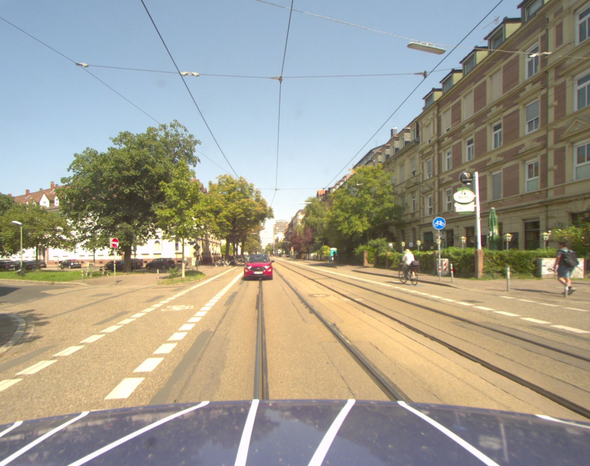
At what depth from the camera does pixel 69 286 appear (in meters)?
15.6

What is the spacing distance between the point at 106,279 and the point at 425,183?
101 feet

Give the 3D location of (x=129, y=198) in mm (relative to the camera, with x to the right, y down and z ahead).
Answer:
(-13598, -2842, 21881)

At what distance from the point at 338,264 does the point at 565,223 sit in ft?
75.2

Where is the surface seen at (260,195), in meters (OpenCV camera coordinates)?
(-5.03, -5.21, 40.09)

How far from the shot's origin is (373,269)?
26.4 metres

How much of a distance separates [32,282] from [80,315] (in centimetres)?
1548

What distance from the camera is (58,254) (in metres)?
45.3

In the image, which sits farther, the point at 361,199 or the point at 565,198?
the point at 361,199

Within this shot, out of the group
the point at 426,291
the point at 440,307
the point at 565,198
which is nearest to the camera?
the point at 440,307

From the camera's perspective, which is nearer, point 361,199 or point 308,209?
point 361,199

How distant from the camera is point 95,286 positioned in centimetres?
1538

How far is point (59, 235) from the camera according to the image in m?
26.6

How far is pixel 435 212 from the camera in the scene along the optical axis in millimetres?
29815

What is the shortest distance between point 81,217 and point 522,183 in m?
32.7

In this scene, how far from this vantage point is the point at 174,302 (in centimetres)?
959

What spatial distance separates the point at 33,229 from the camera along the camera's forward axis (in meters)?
22.8

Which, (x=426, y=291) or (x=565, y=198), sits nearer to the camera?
(x=426, y=291)

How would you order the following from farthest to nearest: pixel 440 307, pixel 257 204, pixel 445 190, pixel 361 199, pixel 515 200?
1. pixel 257 204
2. pixel 361 199
3. pixel 445 190
4. pixel 515 200
5. pixel 440 307

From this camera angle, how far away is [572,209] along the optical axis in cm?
1762

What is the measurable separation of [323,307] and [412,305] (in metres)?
2.84

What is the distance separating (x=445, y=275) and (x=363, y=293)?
7.91 m

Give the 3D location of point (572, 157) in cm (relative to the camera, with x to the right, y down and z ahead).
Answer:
(1476, -395, 1805)
